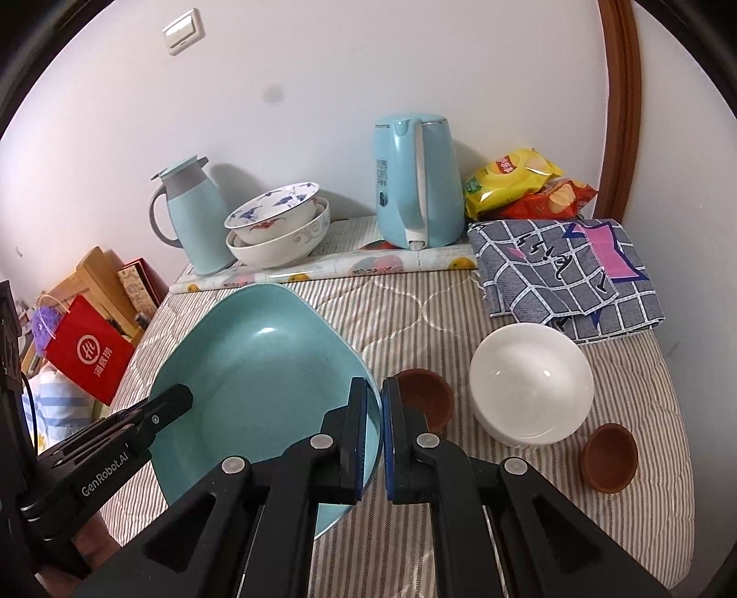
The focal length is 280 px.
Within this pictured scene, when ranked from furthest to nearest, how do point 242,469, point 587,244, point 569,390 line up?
point 587,244 > point 569,390 > point 242,469

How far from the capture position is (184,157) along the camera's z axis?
0.453 meters

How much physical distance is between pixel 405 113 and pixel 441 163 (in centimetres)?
15.4

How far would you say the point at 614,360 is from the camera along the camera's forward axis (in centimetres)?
25.3

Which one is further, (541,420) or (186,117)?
(186,117)

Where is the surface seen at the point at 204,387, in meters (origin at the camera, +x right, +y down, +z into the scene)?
(-0.112, 0.048, 0.158)

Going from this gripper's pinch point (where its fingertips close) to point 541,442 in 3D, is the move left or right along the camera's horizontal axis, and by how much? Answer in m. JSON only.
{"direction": "right", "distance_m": 0.127}

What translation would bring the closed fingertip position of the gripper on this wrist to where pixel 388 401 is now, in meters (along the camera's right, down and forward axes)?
(0.004, -0.005, -0.030)

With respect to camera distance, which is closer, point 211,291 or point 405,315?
point 405,315

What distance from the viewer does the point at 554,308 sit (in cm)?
25.1

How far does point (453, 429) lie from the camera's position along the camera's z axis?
0.253 metres

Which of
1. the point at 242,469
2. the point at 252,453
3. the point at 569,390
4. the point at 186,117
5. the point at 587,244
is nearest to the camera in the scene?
the point at 242,469

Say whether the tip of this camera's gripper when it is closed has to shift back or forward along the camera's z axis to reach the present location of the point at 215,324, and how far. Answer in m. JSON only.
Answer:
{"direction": "forward", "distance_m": 0.028}

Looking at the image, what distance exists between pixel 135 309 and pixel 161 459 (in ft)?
3.137

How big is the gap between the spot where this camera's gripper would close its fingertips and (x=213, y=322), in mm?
109

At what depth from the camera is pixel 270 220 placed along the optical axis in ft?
1.260

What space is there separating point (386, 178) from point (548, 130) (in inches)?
13.61

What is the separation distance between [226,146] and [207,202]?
131 mm

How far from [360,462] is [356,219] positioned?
528 mm

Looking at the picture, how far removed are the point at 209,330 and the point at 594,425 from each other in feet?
1.170

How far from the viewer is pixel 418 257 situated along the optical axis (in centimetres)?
38.9

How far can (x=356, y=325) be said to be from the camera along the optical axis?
365 millimetres

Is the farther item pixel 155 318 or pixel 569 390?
pixel 155 318

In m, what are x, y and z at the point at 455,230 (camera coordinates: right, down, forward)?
(0.126, -0.129, 0.416)

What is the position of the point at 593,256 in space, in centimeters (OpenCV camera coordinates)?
(29.5, -7.7, 29.3)

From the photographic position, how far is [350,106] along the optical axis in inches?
15.58

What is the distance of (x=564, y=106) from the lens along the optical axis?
1.070ft
